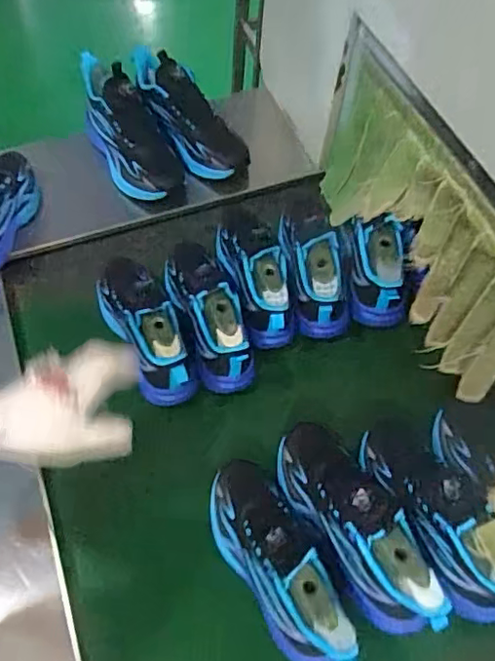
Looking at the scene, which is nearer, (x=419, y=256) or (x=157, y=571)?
(x=157, y=571)

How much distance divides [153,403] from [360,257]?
0.344 m

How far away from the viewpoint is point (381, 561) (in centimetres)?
61.7

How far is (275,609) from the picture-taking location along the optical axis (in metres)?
0.616

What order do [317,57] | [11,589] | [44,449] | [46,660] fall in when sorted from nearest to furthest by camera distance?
[44,449], [11,589], [46,660], [317,57]

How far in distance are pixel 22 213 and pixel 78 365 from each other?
16.79 inches

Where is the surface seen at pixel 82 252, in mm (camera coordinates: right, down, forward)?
(-271, -125, 917)

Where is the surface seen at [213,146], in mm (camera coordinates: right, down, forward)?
(-63, -299, 973)

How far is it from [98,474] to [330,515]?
0.287 meters

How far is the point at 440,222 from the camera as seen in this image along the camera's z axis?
0.733 metres

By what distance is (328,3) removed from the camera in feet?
4.380

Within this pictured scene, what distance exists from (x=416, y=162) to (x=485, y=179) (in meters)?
0.110

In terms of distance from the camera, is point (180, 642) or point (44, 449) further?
point (180, 642)

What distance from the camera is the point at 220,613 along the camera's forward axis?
0.664 metres

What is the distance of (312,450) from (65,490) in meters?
0.312

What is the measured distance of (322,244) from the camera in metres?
0.802

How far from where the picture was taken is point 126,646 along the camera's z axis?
624 mm

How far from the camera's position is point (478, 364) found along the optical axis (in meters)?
0.729

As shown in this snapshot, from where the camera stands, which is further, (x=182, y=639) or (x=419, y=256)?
(x=419, y=256)

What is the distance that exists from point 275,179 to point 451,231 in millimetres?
350

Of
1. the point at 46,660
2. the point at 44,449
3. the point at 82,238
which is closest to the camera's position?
the point at 44,449

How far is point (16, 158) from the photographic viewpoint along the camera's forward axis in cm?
92.8

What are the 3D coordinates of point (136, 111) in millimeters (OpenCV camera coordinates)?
(-181, -343, 920)
